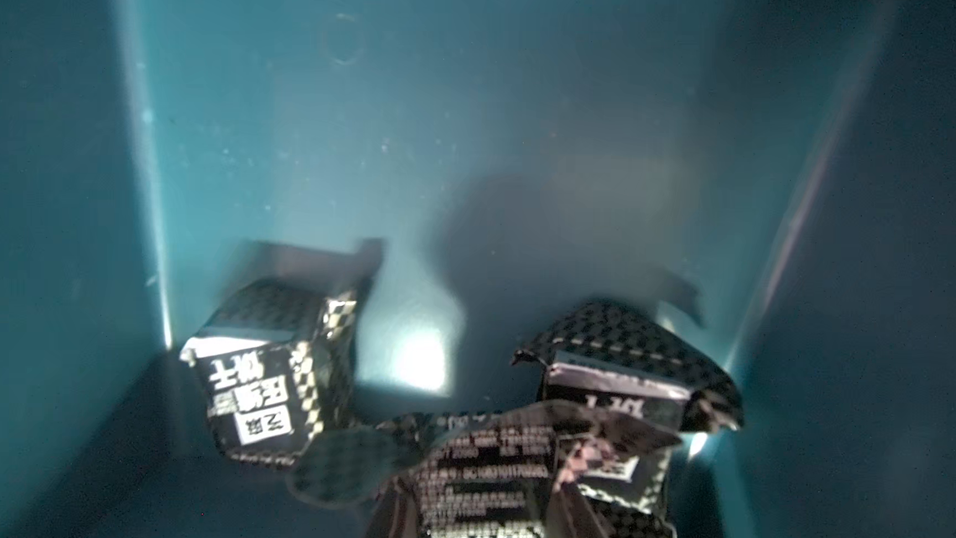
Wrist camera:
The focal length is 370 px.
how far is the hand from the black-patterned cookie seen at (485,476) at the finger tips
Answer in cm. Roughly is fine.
About 2 cm.
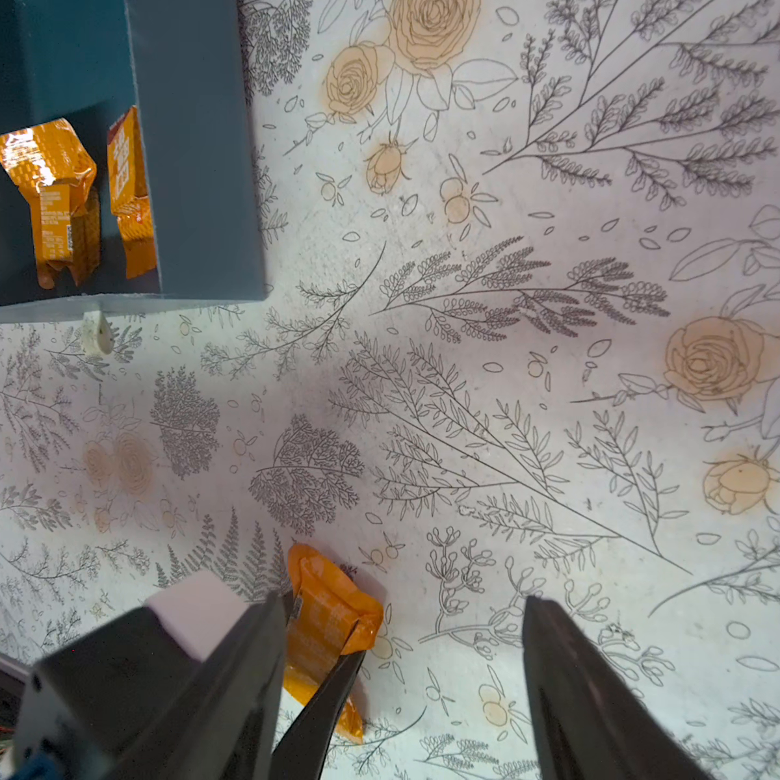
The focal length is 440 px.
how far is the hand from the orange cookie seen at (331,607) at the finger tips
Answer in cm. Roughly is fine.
About 12 cm.
